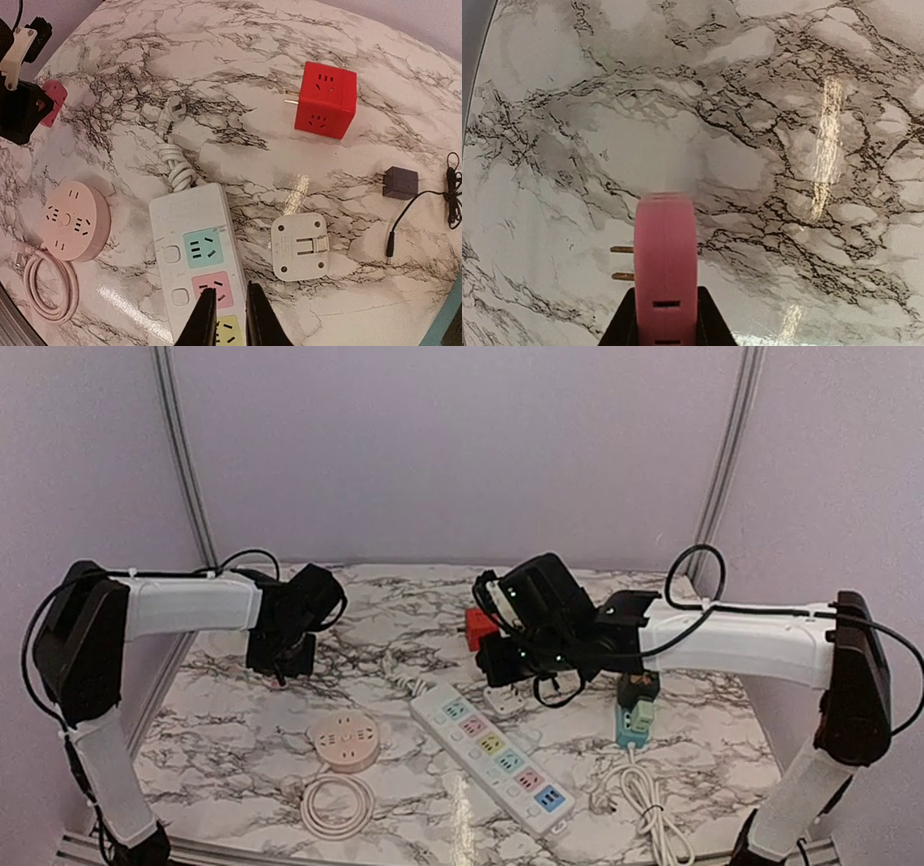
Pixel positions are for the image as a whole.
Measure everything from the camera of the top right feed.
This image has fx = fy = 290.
**Question:** What is the distance between the camera and the pink plug at pixel 666,264?
**Answer:** 3 inches.

